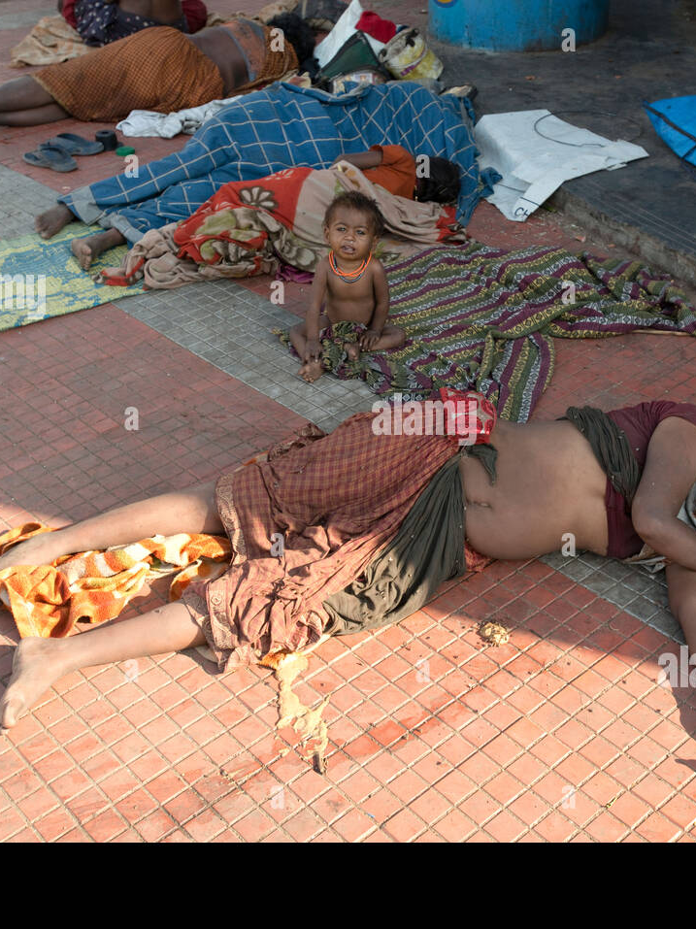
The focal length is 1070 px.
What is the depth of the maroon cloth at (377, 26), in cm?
798.8
